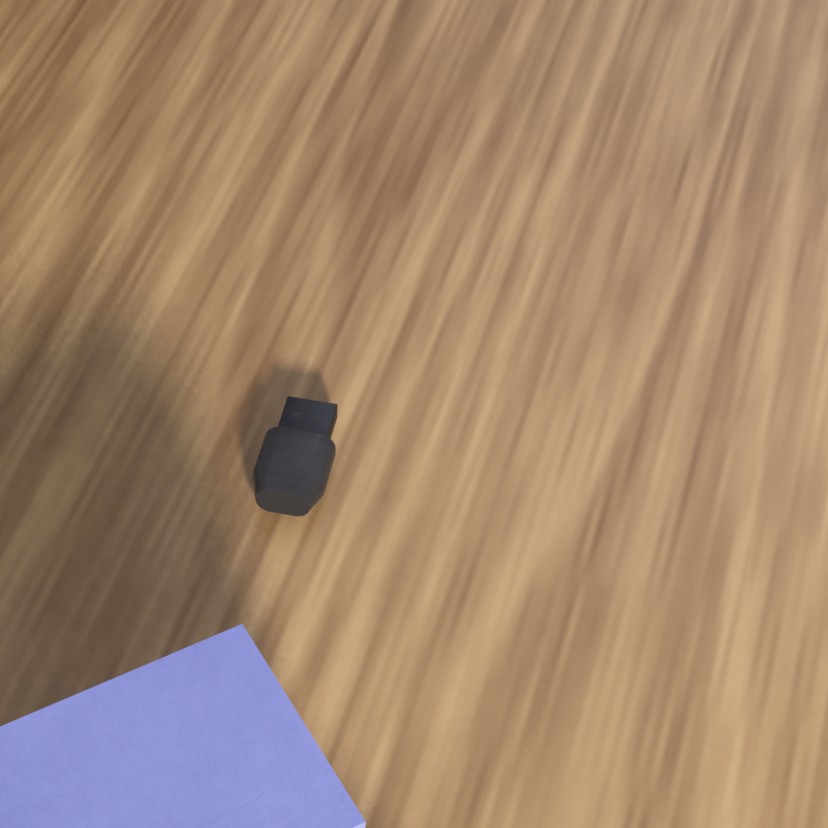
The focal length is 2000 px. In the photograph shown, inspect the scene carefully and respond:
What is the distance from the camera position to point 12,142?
536mm

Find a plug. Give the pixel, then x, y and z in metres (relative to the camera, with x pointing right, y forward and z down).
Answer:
[296, 458], at (-0.026, 0.449, 0.010)

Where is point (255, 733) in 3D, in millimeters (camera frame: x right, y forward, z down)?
(-27, 339, 54)

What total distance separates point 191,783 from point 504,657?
0.11m

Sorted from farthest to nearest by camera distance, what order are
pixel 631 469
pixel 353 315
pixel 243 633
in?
pixel 353 315, pixel 631 469, pixel 243 633

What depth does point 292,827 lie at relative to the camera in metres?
0.33

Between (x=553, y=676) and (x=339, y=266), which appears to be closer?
(x=553, y=676)

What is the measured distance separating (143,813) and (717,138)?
0.29 m

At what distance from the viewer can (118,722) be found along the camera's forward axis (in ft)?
1.11

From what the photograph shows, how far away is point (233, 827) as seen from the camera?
1.070 ft

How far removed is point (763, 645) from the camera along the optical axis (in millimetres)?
430

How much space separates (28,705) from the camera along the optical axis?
414 millimetres

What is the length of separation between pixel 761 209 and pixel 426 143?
91 millimetres

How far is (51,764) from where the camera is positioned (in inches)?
13.12

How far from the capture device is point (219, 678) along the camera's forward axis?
0.35 meters

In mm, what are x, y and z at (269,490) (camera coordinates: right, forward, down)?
(-32, 444, 17)

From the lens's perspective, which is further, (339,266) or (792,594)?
(339,266)

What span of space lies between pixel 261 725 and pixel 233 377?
0.505 ft
